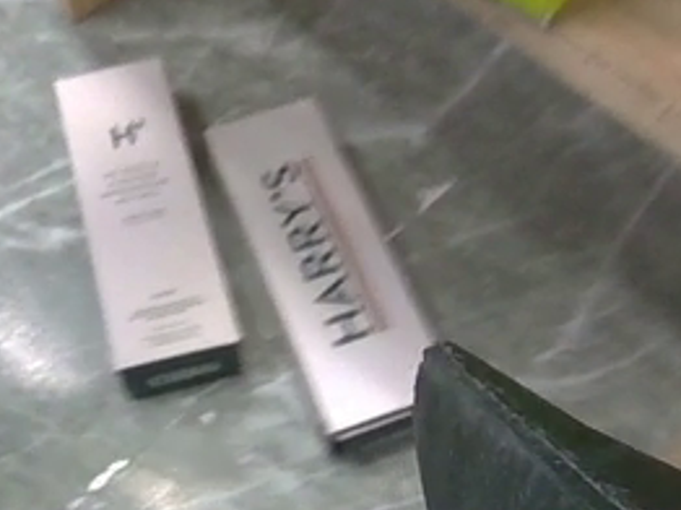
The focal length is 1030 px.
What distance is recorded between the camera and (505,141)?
54.8 cm

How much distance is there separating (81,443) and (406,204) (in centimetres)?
19.9

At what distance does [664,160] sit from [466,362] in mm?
445

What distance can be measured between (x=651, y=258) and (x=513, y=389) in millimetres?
415

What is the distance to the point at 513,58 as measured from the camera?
0.57 m

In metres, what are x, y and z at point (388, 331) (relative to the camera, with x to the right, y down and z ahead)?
(0.019, 0.033, 0.452)

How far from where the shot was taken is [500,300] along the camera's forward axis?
0.50 m

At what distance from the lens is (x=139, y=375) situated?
17.46 inches

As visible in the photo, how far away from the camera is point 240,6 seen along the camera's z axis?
0.58m

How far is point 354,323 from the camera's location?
1.484 feet

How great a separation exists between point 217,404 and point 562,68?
0.23m

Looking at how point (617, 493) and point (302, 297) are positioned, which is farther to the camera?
point (302, 297)

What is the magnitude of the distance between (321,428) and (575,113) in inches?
9.07

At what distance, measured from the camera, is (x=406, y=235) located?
516 mm

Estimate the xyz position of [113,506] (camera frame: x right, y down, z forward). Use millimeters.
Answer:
(-99, 110, 438)

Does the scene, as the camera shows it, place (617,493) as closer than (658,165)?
Yes

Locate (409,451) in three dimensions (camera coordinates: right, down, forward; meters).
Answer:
(0.029, 0.087, 0.463)

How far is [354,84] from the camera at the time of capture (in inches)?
22.04

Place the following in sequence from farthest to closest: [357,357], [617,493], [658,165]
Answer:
1. [658,165]
2. [357,357]
3. [617,493]

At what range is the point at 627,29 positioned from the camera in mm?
304

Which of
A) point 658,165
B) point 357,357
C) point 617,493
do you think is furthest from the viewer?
point 658,165

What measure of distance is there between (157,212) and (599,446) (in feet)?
1.26
